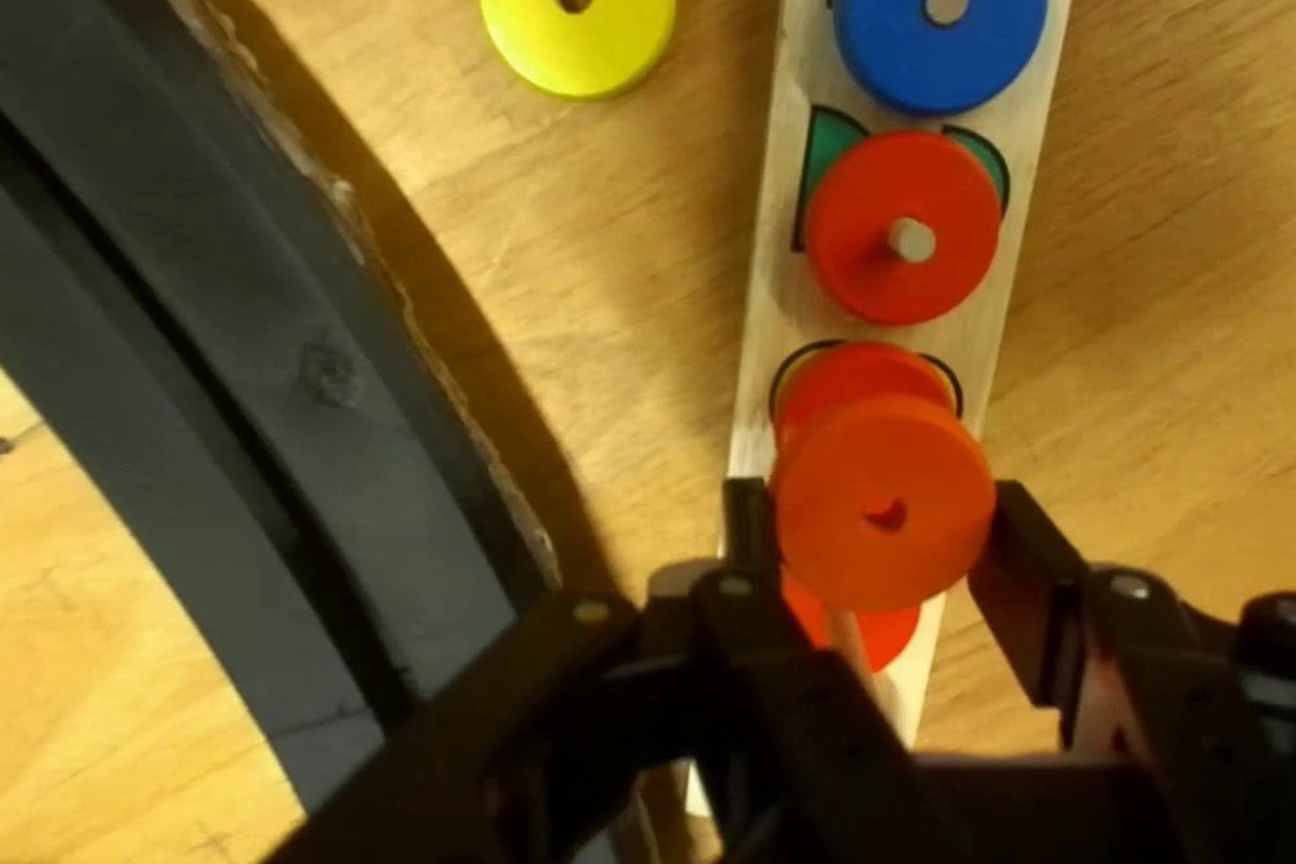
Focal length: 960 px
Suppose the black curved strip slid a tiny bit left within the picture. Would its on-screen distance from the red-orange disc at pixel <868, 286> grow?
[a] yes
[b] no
[a] yes

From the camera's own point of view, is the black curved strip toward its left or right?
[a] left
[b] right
[a] left

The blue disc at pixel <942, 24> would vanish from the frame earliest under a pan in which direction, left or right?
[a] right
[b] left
[b] left

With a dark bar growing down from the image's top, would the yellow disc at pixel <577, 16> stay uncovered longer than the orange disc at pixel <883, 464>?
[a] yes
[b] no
[b] no

